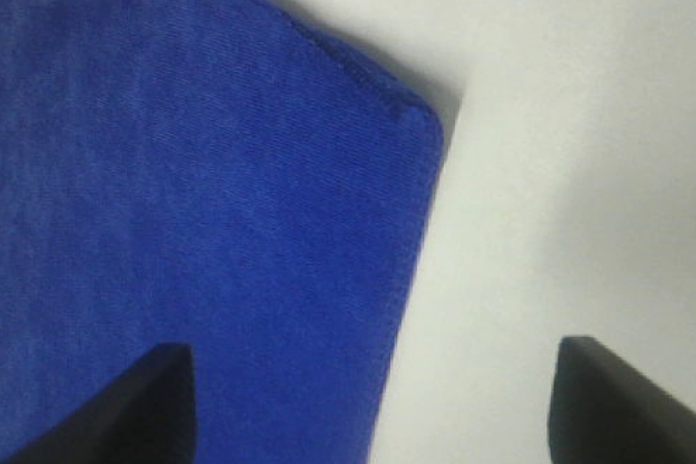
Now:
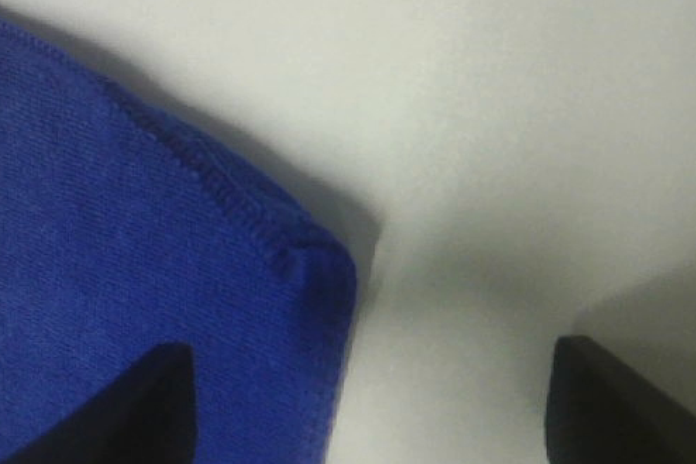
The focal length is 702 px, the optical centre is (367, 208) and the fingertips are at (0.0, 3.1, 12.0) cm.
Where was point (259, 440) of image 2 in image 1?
[371, 259]
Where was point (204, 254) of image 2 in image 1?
[339, 130]
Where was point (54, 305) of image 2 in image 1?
[231, 174]
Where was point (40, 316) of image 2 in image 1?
[220, 183]
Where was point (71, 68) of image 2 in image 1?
[257, 3]
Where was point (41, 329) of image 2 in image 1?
[221, 192]
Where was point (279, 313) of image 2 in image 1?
[388, 167]
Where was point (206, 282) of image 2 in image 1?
[339, 150]
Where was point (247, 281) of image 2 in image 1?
[367, 146]
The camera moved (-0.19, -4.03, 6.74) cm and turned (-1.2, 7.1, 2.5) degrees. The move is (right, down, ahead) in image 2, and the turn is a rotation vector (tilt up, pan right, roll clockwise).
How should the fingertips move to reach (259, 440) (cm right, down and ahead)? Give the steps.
In image 1: (371, 259)
Lens distortion: small
With the camera's turn undone = (371, 259) rotated by (1.2, -7.1, -2.5) degrees = (286, 246)
Disparity in y = 246 − 440 = -194 px
Pixels from centre = 246 − 208 = 38 px
Depth = (focal length × move down − pixels from centre × move ahead) ÷ disparity = (702 × (-4.03) − 38 × 6.74) ÷ (-194) = (-2829.06 − 256.12) ÷ (-194) = -3085.18 ÷ (-194) = 15.9 cm
Right of the camera = (x − centre x) × depth ÷ focal length = (259 − 367) × 15.9 ÷ 702 = -2.4 cm
Down from the camera = (y − centre y) × depth ÷ focal length = (440 − 208) × 15.9 ÷ 702 = 5.3 cm
From the fingertips = (right, down, depth) − fingertips = (-2.4, 5.3, 15.9) − (0.0, 3.1, 12.0) = (-2.4, 2.2, 3.9) cm
Between the fingers? no
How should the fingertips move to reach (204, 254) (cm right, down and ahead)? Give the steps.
In image 1: (339, 130)
Lens distortion: small
With the camera's turn undone = (339, 130) rotated by (1.2, -7.1, -2.5) degrees = (247, 117)
Disparity in y = 117 − 254 = -137 px
Pixels from centre = 117 − 208 = -91 px
Depth = (focal length × move down − pixels from centre × move ahead) ÷ disparity = (702 × (-4.03) − (-91) × 6.74) ÷ (-137) = (-2829.06 − (-613.34)) ÷ (-137) = -2215.72 ÷ (-137) = 16.2 cm
Right of the camera = (x − centre x) × depth ÷ focal length = (204 − 367) × 16.2 ÷ 702 = -3.8 cm
Down from the camera = (y − centre y) × depth ÷ focal length = (254 − 208) × 16.2 ÷ 702 = 1.1 cm
From the fingertips = (right, down, depth) − fingertips = (-3.8, 1.1, 16.2) − (0.0, 3.1, 12.0) = (-3.8, -2.0, 4.2) cm
Between the fingers? no
